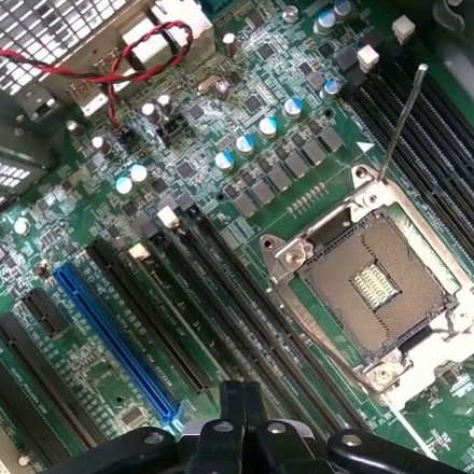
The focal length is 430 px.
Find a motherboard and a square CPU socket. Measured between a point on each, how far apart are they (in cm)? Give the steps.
Motherboard: at (208, 241), depth ≈ 20.8 cm
Square CPU socket: at (371, 279), depth ≈ 20.7 cm
Offset across the image ≈ 8.2 cm
Depth offset = 20.8 - 20.7 = 0.1 cm
Straight-line distance = √(offset across the image² + depth offset²) = √(8.2² + 0.1²) = 8.2 cm
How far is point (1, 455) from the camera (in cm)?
20.4
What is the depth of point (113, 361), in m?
0.21
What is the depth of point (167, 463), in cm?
9.0
